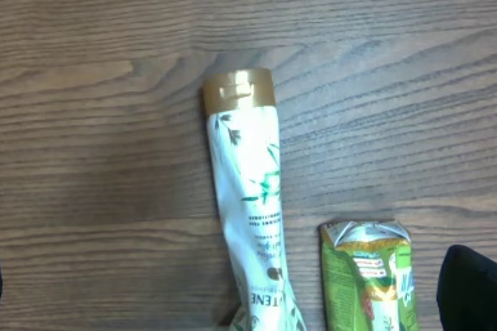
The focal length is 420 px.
- Does the tube @ x=268, y=327 lie closer than 0.41 metres to the tips of the claw?
- yes
- If the end effector travels 0.07 metres straight along where it's pointed, does it stop short of the gold cap?
- yes
- Tell me the sideways offset of the gold cap relative to the end effector.
- right: 0.017 metres
